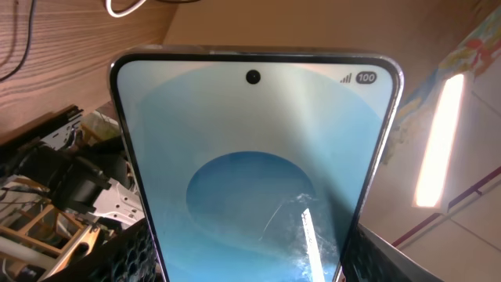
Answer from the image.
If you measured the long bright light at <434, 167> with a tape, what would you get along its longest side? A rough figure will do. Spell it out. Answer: One hundred nine centimetres
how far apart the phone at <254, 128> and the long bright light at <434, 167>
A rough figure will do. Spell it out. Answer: Two hundred forty-one centimetres
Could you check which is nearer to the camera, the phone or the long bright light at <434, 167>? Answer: The phone
